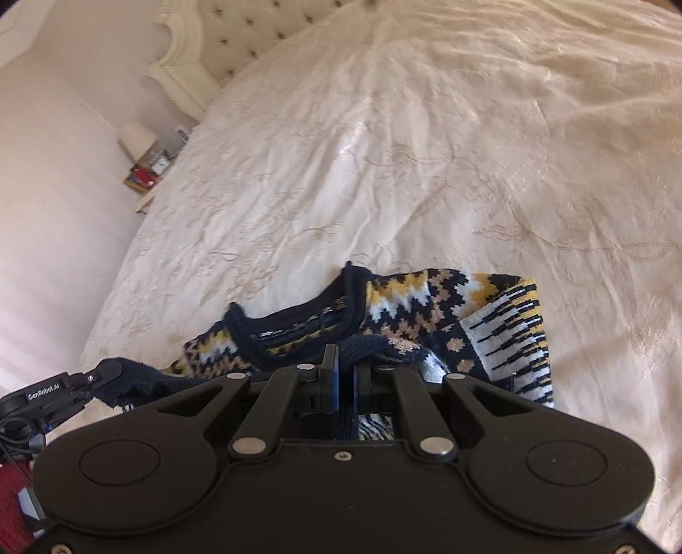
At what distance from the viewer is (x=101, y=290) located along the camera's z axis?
1233 mm

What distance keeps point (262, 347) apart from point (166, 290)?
319 millimetres

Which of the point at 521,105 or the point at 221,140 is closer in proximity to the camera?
the point at 521,105

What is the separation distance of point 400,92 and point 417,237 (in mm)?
360

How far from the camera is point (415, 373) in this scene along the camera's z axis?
94 mm

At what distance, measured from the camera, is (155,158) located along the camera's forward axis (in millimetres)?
1483

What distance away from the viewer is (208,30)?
1043mm

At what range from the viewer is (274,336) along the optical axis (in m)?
0.334

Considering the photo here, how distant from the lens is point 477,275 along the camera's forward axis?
0.800 ft

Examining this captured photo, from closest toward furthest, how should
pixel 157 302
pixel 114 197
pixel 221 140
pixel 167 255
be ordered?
pixel 157 302 < pixel 167 255 < pixel 221 140 < pixel 114 197

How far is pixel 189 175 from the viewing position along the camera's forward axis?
85.2 cm

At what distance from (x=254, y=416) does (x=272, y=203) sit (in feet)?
1.512

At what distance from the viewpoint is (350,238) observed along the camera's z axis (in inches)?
13.64

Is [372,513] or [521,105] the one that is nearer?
[372,513]

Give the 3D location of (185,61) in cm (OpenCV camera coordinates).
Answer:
(-80.9, -111.8, 115.8)

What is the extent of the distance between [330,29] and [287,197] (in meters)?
0.907

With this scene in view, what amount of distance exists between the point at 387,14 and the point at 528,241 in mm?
1032

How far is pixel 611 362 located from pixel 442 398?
6.52 inches

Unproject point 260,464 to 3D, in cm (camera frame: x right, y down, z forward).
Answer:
(-1.6, 3.4, 5.2)

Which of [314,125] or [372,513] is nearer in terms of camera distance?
[372,513]

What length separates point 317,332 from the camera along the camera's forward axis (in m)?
0.307

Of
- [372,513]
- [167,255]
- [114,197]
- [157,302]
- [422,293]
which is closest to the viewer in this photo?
[372,513]

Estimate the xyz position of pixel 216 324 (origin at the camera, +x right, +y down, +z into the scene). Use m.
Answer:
(-0.167, 0.055, 0.386)
